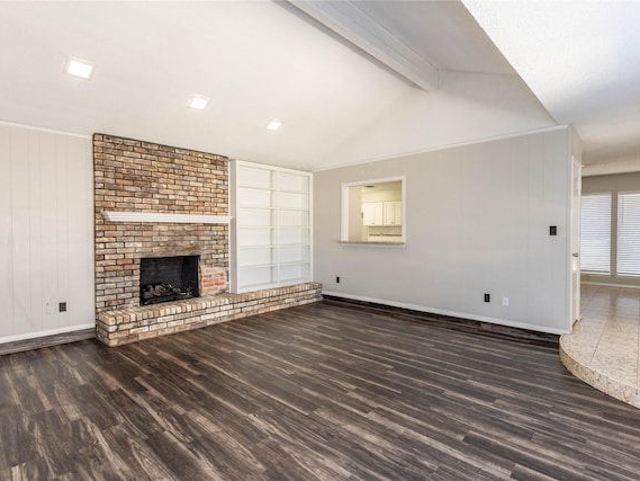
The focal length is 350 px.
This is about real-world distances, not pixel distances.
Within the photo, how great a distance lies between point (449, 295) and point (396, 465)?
350cm

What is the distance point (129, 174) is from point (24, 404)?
2924mm

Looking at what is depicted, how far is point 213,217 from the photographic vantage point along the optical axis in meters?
5.38

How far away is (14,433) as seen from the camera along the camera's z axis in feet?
7.38

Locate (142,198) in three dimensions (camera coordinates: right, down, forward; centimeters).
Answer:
(-243, -57, 469)

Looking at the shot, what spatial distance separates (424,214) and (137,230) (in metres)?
4.13

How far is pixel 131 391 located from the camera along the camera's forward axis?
284 cm

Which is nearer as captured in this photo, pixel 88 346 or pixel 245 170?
pixel 88 346

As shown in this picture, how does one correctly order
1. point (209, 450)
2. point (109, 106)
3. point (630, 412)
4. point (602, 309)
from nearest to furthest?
point (209, 450) → point (630, 412) → point (109, 106) → point (602, 309)

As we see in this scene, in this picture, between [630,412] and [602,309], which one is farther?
[602,309]

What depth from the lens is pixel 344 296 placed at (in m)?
6.43

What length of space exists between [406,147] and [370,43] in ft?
7.21

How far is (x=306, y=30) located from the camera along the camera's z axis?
3.63m

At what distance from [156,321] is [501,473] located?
13.0ft

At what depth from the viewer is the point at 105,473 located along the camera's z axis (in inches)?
73.5

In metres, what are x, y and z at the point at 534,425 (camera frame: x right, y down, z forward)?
(1.43, 1.23, 2.37)

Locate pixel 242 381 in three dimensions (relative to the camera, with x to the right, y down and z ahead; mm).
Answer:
(-687, 1239, 3058)

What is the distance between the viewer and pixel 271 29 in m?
3.50

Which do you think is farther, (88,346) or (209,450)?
(88,346)

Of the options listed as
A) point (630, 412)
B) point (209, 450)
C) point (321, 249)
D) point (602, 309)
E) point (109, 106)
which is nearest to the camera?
point (209, 450)

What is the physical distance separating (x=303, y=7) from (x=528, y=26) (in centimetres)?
175

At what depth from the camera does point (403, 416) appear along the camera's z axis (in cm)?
247

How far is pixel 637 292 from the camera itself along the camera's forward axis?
21.3ft
